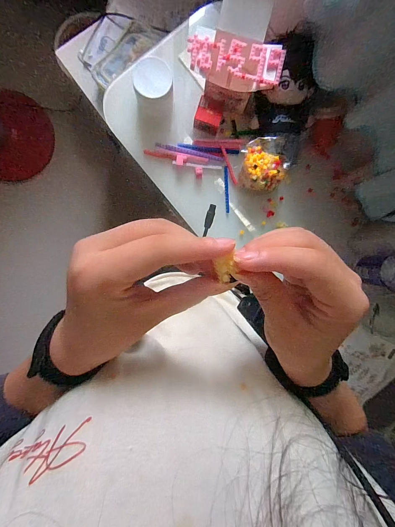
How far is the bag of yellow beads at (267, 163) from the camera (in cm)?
54.5
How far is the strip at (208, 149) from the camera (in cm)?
56.4
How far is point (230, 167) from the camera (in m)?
0.566
